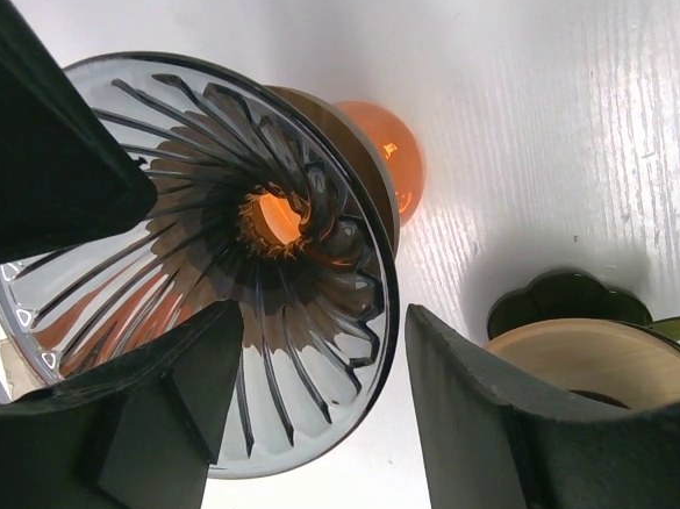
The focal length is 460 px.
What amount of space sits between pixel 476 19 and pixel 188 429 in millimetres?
245

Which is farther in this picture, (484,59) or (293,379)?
(484,59)

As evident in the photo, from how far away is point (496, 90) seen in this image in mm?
254

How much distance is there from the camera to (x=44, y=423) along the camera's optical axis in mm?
52

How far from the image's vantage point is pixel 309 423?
0.418 feet

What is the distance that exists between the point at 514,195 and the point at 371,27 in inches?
5.04

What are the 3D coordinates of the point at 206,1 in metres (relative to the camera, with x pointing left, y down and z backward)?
(0.084, -0.158, -0.282)

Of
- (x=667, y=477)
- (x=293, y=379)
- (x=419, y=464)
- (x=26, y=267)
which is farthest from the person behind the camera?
(x=419, y=464)

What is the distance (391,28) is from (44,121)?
0.23 m

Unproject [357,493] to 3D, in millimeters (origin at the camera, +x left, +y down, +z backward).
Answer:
(-15, 201, -378)

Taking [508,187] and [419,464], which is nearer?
[508,187]

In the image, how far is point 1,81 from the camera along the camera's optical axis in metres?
0.07

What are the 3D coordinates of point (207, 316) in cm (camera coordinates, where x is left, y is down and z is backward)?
(3.6, 1.7, -12.3)

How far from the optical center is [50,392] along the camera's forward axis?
2.91 inches

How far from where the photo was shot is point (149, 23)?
297 mm

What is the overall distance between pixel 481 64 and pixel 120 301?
0.22 meters

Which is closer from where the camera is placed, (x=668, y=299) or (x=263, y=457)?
(x=263, y=457)

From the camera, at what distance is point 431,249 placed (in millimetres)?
293

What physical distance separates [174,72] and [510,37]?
0.690 feet

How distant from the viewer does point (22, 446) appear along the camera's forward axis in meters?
0.05

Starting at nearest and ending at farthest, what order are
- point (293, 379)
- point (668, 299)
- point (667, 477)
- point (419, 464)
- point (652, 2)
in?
point (667, 477)
point (293, 379)
point (652, 2)
point (668, 299)
point (419, 464)

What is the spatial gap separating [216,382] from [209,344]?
0.01 m

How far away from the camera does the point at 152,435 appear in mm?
82
